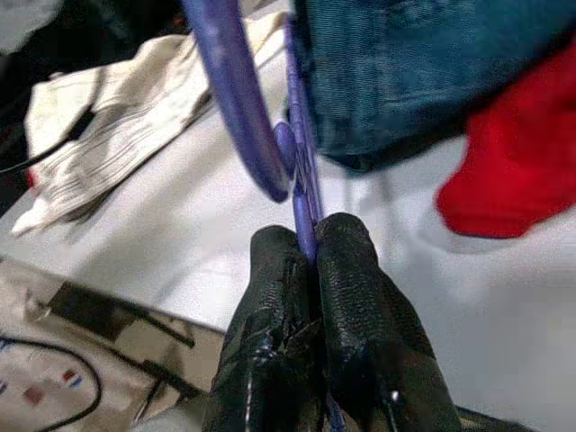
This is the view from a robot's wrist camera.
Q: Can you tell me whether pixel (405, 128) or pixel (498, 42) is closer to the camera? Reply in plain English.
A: Pixel (498, 42) is closer to the camera.
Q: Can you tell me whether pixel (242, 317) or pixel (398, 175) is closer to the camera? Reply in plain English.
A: Pixel (242, 317) is closer to the camera.
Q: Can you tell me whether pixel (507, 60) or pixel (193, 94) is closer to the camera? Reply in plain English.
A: Pixel (507, 60) is closer to the camera.
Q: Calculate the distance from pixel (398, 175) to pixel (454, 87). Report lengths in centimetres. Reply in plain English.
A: Estimated: 8.2cm.
